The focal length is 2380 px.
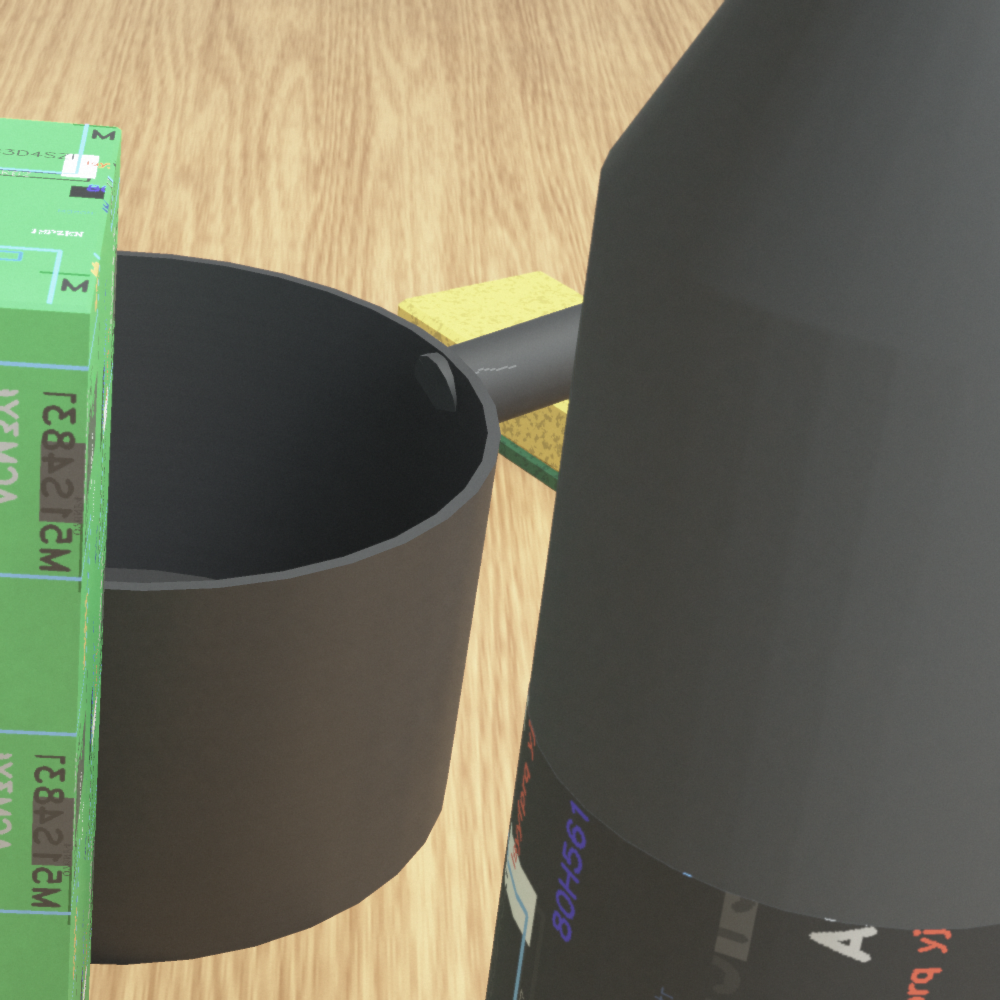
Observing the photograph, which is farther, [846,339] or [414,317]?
[414,317]

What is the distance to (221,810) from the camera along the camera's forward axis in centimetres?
49.7

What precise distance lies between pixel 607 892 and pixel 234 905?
0.215 meters

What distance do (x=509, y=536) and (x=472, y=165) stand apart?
12.17 inches

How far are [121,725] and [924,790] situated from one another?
0.757ft

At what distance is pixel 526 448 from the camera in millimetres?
730

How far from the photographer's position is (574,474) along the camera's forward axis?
306 millimetres

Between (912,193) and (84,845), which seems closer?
(912,193)

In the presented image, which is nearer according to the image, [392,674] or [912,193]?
[912,193]

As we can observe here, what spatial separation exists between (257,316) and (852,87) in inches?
14.23

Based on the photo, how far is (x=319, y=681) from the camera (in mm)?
493

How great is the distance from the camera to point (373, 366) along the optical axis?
1.968 ft

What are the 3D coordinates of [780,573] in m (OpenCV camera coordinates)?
(0.033, 0.009, 0.278)

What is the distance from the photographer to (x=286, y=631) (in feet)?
1.577

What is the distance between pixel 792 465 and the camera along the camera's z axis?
10.72 inches

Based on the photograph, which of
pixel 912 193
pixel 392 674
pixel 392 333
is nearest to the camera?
pixel 912 193

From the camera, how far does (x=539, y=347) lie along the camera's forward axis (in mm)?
582

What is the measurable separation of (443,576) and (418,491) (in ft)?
0.284

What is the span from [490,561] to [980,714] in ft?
1.327

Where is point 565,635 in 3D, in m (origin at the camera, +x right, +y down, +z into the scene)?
(0.009, 0.018, 0.312)

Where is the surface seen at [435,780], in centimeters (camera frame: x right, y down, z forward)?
(-1.5, 6.5, 55.3)

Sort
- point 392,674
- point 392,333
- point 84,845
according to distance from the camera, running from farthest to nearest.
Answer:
1. point 392,333
2. point 392,674
3. point 84,845

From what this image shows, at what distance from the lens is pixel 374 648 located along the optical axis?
500 mm
